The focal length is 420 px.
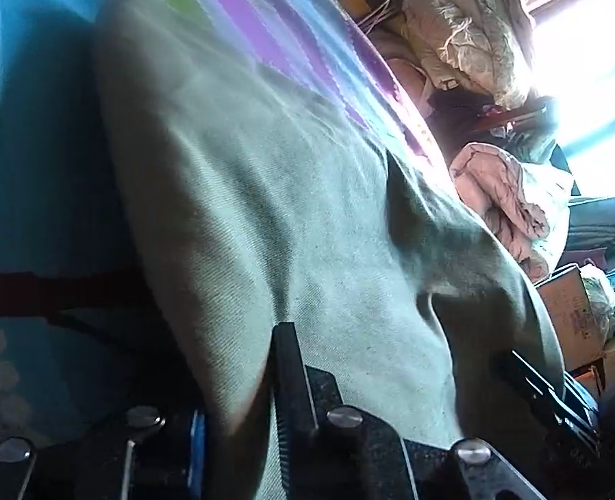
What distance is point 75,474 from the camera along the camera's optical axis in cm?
6.0

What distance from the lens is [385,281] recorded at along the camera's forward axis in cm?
22.1

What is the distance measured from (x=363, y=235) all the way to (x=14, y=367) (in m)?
0.171

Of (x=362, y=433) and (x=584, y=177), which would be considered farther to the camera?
(x=584, y=177)

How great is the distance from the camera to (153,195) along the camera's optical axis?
114 millimetres

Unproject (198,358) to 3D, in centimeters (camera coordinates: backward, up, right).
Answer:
(-9.8, -2.7, -2.6)

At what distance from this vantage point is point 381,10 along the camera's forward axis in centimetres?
145.3

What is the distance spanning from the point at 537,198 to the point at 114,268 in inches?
50.88

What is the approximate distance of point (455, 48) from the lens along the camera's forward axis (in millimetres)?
1400

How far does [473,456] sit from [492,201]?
50.91 inches

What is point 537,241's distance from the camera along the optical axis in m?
1.110

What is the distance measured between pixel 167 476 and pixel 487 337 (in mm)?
269

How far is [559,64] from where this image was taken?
5.375ft

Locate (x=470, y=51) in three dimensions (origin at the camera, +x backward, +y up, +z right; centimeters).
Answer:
(-141.5, 75.1, 66.8)

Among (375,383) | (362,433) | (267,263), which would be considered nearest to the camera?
(362,433)

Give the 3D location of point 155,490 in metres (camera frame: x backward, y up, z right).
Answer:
(-0.066, -0.046, -0.027)

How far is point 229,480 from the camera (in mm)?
90

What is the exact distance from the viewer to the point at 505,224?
3.915ft

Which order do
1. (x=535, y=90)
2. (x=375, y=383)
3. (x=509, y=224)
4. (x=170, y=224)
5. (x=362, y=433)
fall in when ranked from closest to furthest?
(x=362, y=433)
(x=170, y=224)
(x=375, y=383)
(x=509, y=224)
(x=535, y=90)

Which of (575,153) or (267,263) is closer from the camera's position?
(267,263)

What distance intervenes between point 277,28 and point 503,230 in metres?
1.045

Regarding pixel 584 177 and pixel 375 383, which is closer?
pixel 375 383

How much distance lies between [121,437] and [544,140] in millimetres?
1900
